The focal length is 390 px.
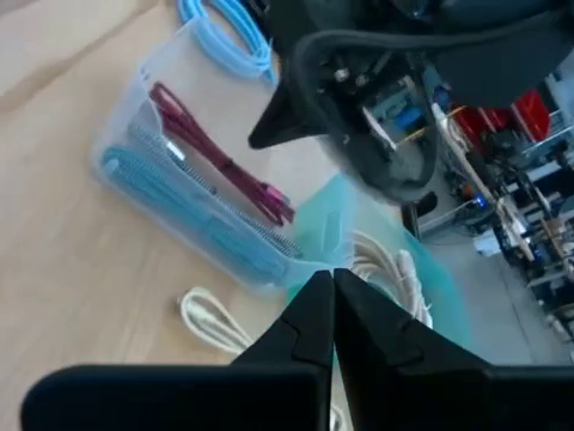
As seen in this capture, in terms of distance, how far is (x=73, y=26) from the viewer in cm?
30.8

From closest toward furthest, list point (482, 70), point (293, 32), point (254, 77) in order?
point (482, 70) → point (293, 32) → point (254, 77)

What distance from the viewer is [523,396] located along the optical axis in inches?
1.36

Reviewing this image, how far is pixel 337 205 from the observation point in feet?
1.20

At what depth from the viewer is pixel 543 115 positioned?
14.735 feet

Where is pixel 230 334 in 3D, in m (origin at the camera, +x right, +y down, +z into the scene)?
(-0.042, 0.088, 0.285)

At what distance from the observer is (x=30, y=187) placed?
0.739 ft

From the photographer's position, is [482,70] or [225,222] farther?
[225,222]

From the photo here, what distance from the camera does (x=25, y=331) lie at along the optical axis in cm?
19.1

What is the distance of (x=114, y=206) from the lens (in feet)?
0.86

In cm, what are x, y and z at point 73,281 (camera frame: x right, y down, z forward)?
(-12.1, 3.8, 21.9)

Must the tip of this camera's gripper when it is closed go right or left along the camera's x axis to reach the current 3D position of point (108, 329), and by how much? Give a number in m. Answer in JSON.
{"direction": "left", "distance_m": 0.114}

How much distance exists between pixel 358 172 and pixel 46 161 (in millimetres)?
198

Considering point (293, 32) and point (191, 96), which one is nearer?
point (293, 32)

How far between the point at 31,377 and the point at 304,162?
0.38 meters

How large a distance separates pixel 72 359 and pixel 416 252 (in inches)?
15.67

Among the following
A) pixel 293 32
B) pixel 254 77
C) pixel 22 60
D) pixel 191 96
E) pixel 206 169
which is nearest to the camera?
pixel 293 32

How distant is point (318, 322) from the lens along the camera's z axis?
0.07 meters

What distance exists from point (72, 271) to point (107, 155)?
8.6 centimetres

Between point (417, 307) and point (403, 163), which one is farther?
point (417, 307)

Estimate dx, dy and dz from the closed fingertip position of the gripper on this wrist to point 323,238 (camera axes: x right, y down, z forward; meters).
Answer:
(0.021, 0.001, 0.237)

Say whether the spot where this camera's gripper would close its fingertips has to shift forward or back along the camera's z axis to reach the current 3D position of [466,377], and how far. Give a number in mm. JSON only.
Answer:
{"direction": "back", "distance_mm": 71}

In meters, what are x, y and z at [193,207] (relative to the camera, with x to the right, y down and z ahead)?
(-0.070, -0.006, 0.289)

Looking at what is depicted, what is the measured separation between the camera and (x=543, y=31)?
0.18m

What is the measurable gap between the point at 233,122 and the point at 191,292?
0.698 feet

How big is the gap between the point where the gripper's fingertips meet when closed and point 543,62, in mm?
166

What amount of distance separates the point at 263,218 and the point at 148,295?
0.15m
